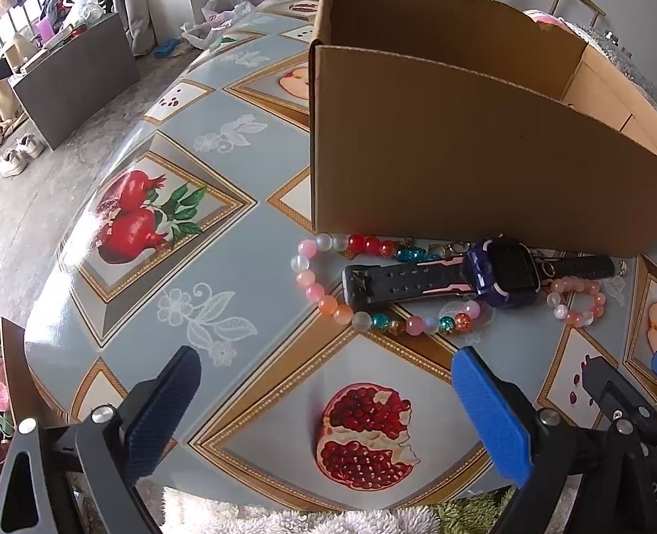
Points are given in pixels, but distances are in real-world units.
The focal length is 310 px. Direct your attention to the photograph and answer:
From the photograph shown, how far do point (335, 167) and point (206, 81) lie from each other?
223 millimetres

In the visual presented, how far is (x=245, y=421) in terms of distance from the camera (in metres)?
0.128

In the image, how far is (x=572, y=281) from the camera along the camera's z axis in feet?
0.527

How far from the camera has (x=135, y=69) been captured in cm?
99.5

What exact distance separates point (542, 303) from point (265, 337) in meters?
0.165

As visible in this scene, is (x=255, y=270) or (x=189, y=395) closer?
(x=189, y=395)

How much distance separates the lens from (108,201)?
0.180m

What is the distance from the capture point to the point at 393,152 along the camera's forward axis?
0.114 meters

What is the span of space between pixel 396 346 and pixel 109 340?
0.508ft

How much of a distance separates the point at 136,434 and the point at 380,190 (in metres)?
0.130

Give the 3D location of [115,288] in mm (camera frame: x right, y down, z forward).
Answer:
(-125, 13, 152)

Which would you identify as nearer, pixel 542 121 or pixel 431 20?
pixel 542 121

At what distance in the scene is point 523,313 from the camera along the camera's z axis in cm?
15.6

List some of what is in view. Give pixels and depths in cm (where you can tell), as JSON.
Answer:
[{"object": "table", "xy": [201, 249], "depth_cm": 16.6}, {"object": "smaller pink bead bracelet", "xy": [575, 302]}, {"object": "open cardboard box", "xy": [474, 168], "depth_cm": 11.8}, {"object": "multicoloured bead bracelet", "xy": [361, 321]}, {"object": "purple smartwatch", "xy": [504, 272], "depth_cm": 14.9}]

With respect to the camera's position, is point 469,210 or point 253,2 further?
point 253,2

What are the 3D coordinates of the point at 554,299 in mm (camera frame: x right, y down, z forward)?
(144, 21, 159)

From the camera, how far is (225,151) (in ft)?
0.661

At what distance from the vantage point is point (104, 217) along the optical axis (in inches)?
6.81
